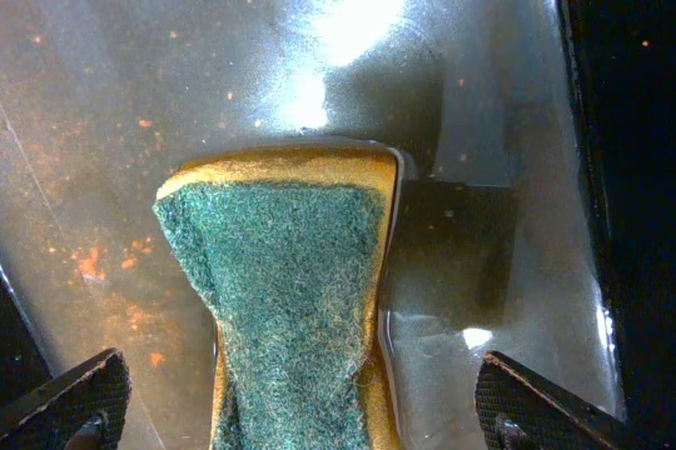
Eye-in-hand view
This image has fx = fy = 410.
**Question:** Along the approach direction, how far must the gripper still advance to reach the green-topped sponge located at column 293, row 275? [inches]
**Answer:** 0.2

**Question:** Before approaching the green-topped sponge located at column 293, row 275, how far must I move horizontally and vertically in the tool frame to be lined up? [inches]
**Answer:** left by 0.1, up by 0.9

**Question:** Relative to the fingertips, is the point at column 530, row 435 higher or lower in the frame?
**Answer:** Lower.

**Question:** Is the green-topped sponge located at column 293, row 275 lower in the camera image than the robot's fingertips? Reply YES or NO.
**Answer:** NO.

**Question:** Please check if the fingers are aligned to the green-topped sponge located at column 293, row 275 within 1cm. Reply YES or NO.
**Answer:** NO.

